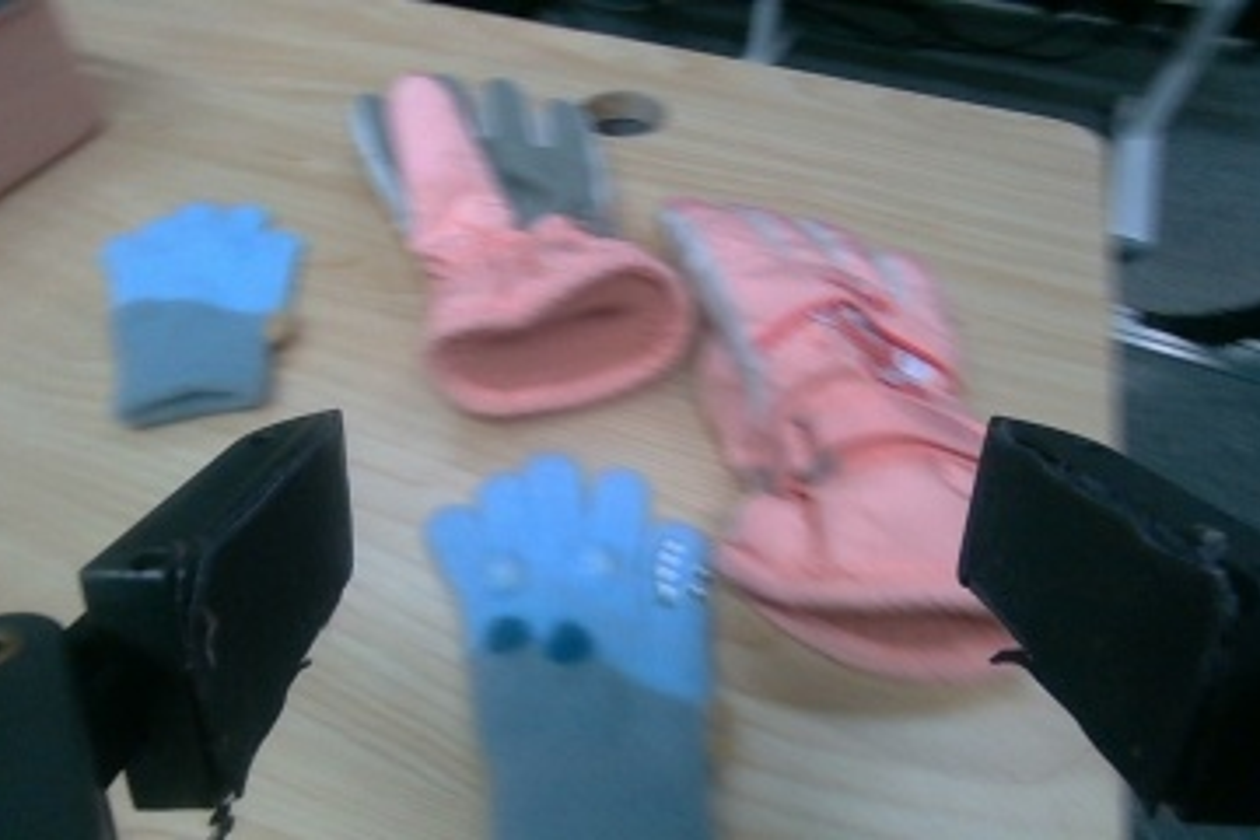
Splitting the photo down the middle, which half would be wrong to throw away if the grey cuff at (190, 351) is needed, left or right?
left

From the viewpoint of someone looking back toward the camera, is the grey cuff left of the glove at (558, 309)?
no

